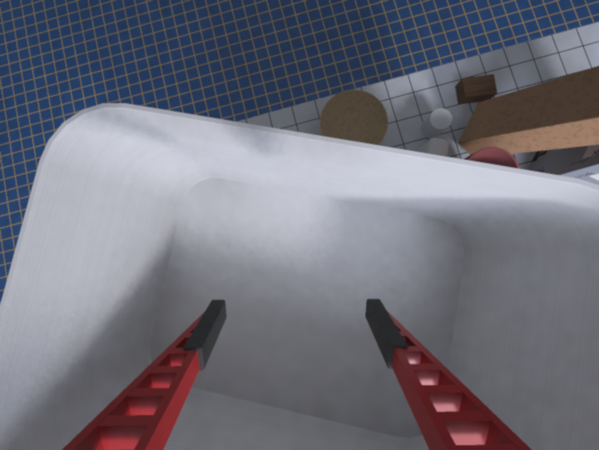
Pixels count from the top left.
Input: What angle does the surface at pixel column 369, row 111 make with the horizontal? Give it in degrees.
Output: 38 deg
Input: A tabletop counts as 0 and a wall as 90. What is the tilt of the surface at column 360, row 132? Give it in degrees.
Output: 0 deg
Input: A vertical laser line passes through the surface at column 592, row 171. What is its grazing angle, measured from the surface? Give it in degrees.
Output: 0 deg
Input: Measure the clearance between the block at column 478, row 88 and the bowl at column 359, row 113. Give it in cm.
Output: 10.2 centimeters
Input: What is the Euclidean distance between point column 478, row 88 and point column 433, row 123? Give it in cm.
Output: 8.0 centimeters
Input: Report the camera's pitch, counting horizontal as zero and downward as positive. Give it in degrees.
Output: 85 deg
